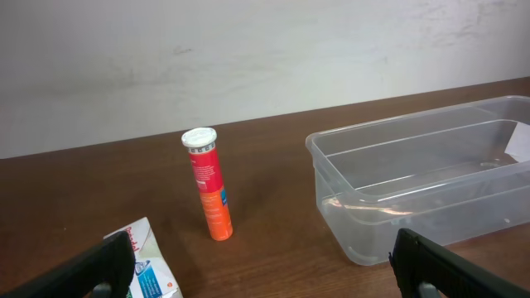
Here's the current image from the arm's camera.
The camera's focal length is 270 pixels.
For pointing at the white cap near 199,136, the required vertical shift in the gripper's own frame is down.
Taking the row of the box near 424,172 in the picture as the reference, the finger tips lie below it.
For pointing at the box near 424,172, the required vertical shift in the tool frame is down.
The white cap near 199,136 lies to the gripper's left.
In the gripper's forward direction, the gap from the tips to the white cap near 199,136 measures 17.4 centimetres.
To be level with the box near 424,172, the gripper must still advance 26.9 centimetres.
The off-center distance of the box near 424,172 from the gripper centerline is 23.4 centimetres right.
